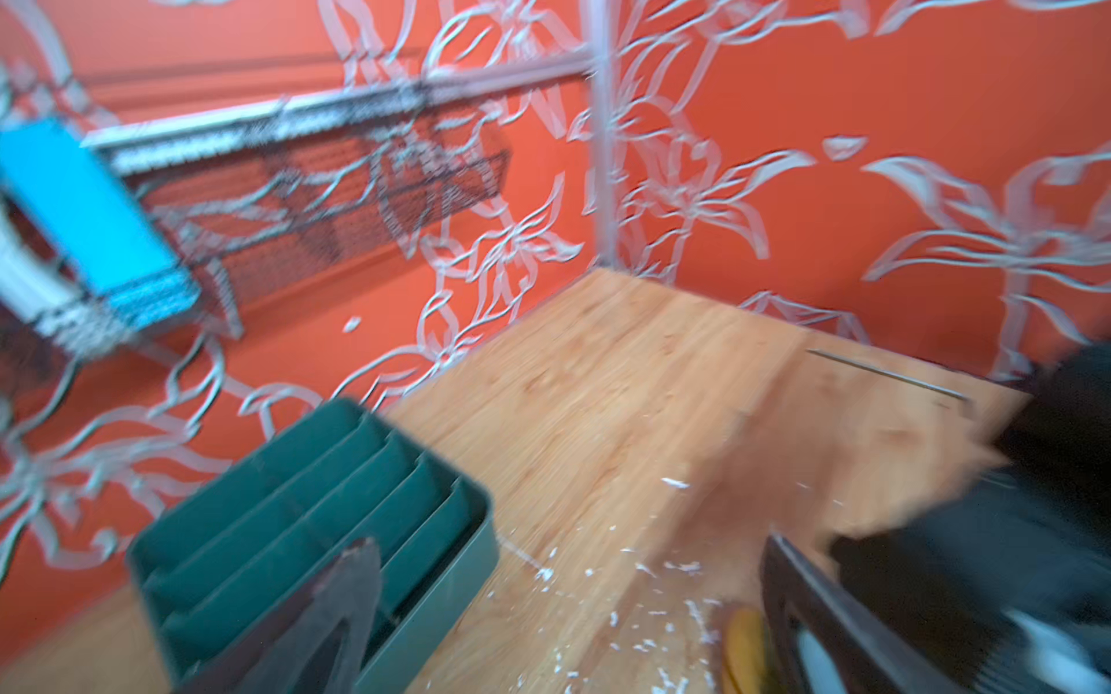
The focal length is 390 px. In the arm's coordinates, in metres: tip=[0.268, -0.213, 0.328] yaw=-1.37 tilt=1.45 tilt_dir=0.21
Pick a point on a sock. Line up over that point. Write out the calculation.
Sock: at (742, 642)
Where the gripper would land: below the image
Gap right in the image ≈ 0.116 m
Gap up in the image ≈ 0.091 m
Image right, in the arm's axes = (cos(yaw), sin(yaw)) = (cos(-1.37), sin(-1.37)) = (0.199, -0.980)
Image up, in the arm's axes = (-sin(yaw), cos(yaw)) = (0.980, 0.199)
Move = gap right * image right + gap up * image up = 0.116 * (0.199, -0.980) + 0.091 * (0.980, 0.199) = (0.112, -0.096) m
Target = tip + move = (0.268, -0.213) + (0.112, -0.096) = (0.380, -0.309) m
Length of the move = sqrt(0.112^2 + (-0.096)^2) = 0.148 m
Lined up already (within 0.02 m)? 0.148 >= 0.02, so no
